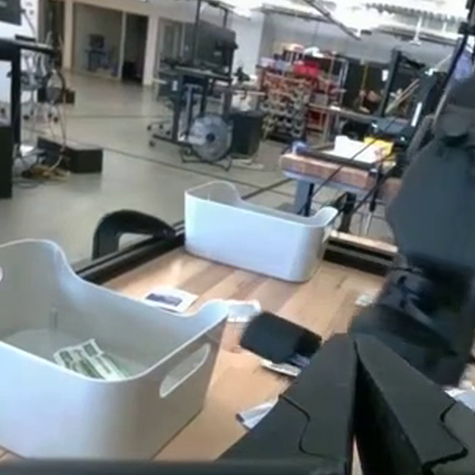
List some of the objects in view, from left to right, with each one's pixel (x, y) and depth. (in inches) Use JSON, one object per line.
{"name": "black office chair", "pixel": [108, 233], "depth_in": 25.5}
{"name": "small white packet", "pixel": [171, 299], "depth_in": 21.7}
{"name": "white plastic bin", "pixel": [222, 227], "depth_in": 26.3}

